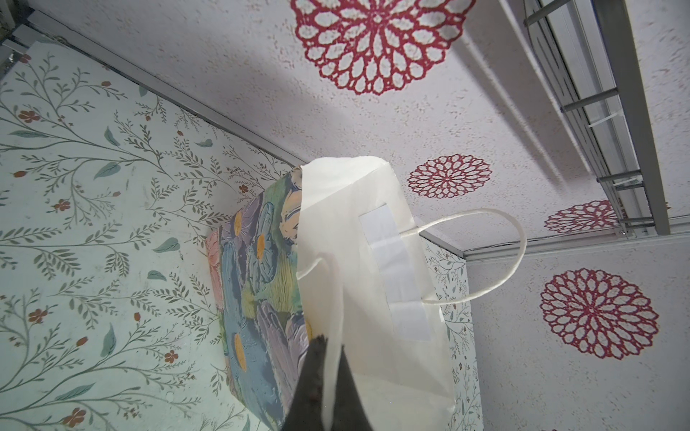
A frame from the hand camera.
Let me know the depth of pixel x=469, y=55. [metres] Estimated at 0.318 meters.
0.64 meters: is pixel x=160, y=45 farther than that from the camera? no
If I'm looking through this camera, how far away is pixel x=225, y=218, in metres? Roughly 0.390 meters.
